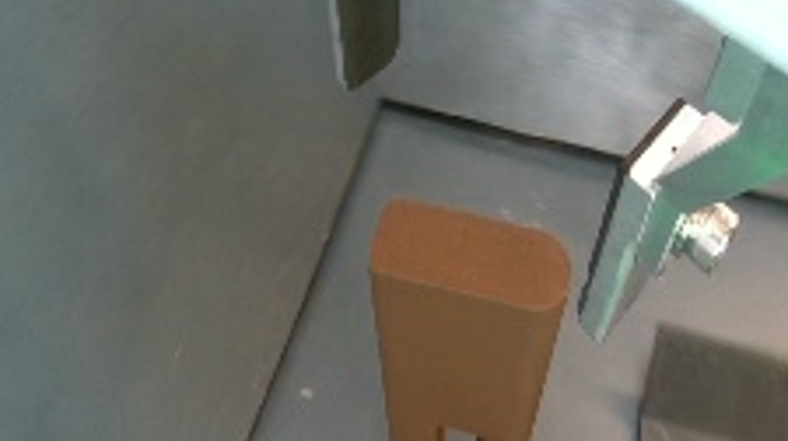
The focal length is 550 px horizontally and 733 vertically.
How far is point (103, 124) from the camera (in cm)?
26.6
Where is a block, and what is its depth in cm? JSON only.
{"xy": [467, 309], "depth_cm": 17.2}
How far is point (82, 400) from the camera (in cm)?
24.1
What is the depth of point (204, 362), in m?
0.285
